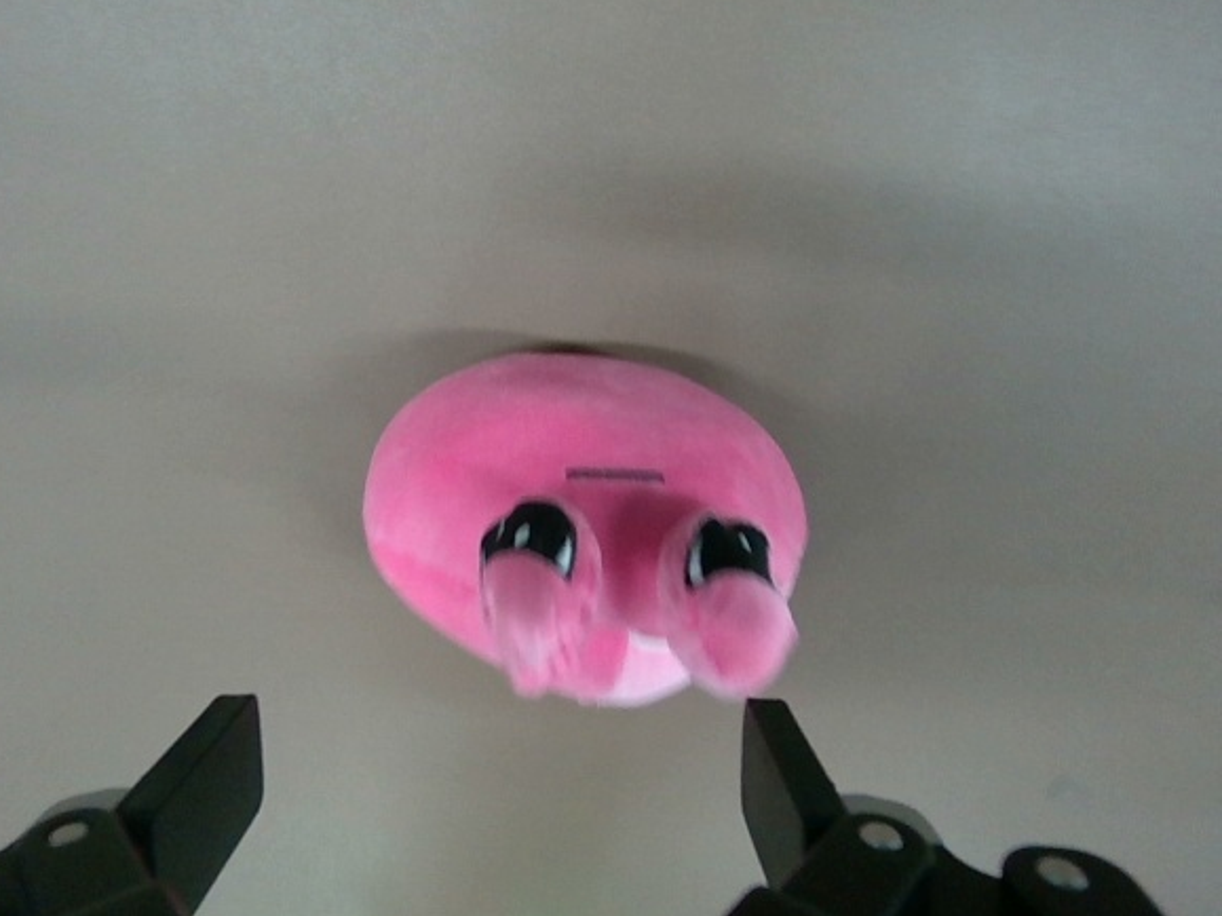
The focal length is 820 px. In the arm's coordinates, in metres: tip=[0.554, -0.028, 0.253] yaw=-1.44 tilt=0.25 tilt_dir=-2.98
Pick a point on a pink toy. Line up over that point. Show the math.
Pink toy: at (581, 513)
Spot straight below the gripper: (516, 532)
Error right in the image ≈ 0.021 m
Error up in the image ≈ -0.002 m
Image right, in the arm's axes = (cos(yaw), sin(yaw)) = (cos(-1.44), sin(-1.44)) = (0.130, -0.991)
Image up, in the arm's axes = (-sin(yaw), cos(yaw)) = (0.991, 0.130)
Move = error right · image right + error up · image up = 0.021 · (0.130, -0.991) + (-0.002) · (0.991, 0.130) = (0.001, -0.021) m
New position = tip + move = (0.554, -0.028) + (0.001, -0.021) = (0.555, -0.049) m
Distance to move = √(0.001² + (-0.021)²) = 0.021 m
Lined up already (within 0.02 m)? 0.021 ≥ 0.02, so no
